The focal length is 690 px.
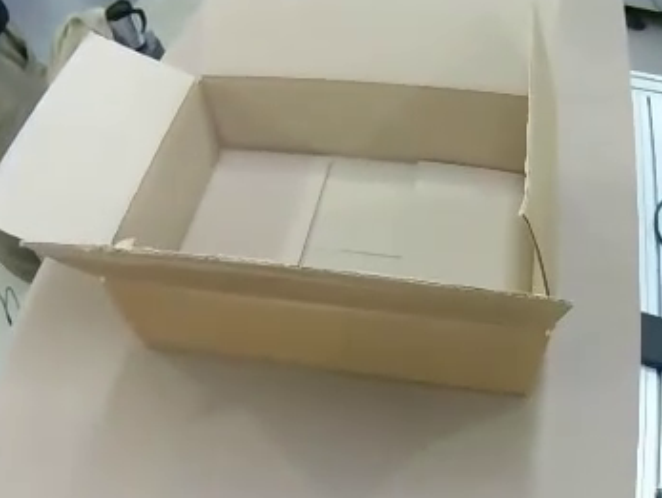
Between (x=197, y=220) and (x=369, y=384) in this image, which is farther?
(x=197, y=220)

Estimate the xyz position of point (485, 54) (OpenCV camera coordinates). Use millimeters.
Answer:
(140, -183, 618)

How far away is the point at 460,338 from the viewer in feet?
1.623

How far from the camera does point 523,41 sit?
60.7 centimetres

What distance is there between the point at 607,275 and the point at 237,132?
1.338 ft

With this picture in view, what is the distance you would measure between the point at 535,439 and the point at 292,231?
0.307 m

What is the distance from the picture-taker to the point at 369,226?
67.7 cm

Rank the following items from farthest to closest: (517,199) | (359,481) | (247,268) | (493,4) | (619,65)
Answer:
(619,65) > (517,199) > (493,4) > (359,481) > (247,268)

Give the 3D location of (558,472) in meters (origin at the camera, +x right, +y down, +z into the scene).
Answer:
(0.180, 0.177, 0.510)

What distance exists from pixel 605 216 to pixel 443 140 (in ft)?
0.597

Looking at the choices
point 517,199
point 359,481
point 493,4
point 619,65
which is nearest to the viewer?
point 359,481

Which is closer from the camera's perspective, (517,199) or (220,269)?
(220,269)

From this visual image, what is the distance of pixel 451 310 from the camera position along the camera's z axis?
1.470 feet

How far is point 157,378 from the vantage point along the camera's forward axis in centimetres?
59.9

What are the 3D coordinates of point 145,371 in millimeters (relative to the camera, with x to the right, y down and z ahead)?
(-169, 107, 605)

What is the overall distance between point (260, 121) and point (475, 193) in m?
0.235

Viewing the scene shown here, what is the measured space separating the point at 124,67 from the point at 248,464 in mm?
392

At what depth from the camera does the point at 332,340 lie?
0.541 metres

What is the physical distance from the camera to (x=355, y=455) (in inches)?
21.23

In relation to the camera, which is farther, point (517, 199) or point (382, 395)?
point (517, 199)

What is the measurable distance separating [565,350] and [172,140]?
0.411 meters

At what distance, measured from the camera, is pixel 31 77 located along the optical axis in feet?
4.172

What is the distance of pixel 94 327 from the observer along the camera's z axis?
0.640 metres
